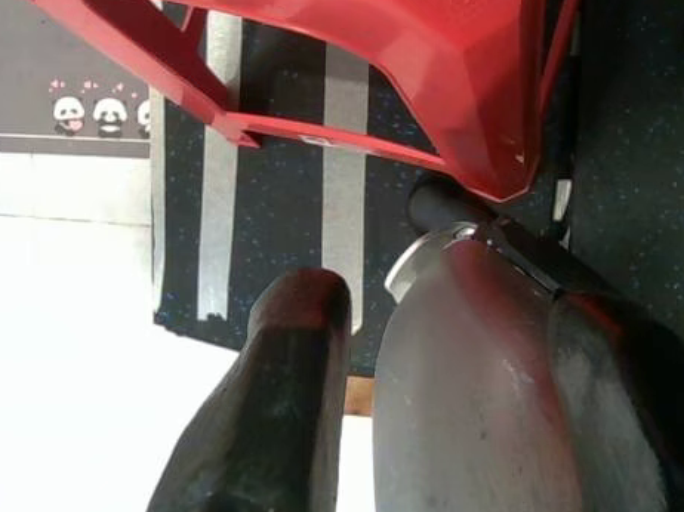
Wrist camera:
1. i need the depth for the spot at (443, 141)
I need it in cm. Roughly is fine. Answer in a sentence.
It's roughly 38 cm from the lens.
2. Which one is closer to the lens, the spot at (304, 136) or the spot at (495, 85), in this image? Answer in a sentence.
It's the spot at (495, 85).
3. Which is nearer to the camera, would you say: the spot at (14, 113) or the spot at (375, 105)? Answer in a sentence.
It looks like the spot at (375, 105) is nearer.
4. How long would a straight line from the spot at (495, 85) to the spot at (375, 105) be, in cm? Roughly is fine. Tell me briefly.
Looks like 36 cm.
